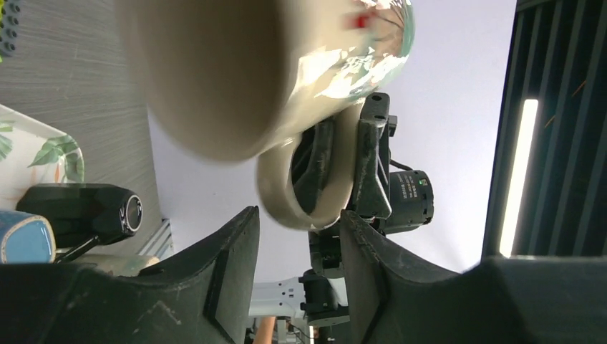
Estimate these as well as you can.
Operator: Does the handle appear on the left or right relative to the tool tip? Use a full sentence.
Robot: In the photo, the handle is found to the left of the gripper.
Operator: Work out how far left or right the leaf-print tray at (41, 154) is from the claw. Use millimeters. Use a full sentence.
Robot: Lining my fingers up with the leaf-print tray takes a sideways move of 329 millimetres to the left.
Operator: Estimate how far from the lens the leaf-print tray is. Use millimeters. Tell me briefly.
Robot: The depth at the leaf-print tray is 386 millimetres.
Operator: how far is the handle in front of gripper along the direction its pointing
Use millimeters. Use a full sentence.
Robot: Along the gripper's pointing direction, the handle lies ahead of the fingertips by 12 millimetres.
